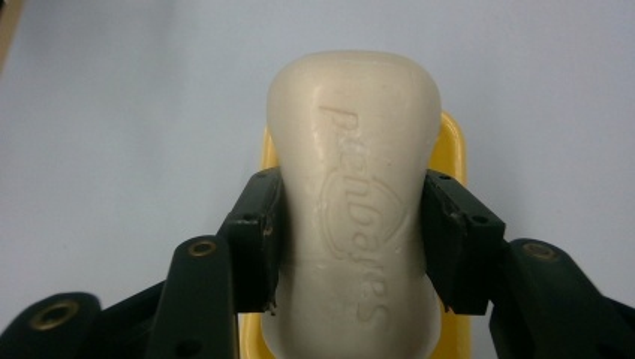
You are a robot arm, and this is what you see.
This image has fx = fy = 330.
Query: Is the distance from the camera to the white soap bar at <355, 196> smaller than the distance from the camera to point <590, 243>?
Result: Yes
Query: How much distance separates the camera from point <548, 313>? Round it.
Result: 5 cm
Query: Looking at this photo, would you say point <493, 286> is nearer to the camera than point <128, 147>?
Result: Yes
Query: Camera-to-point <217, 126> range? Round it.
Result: 18 cm
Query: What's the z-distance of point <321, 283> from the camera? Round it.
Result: 7 cm
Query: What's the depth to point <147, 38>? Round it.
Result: 19 cm
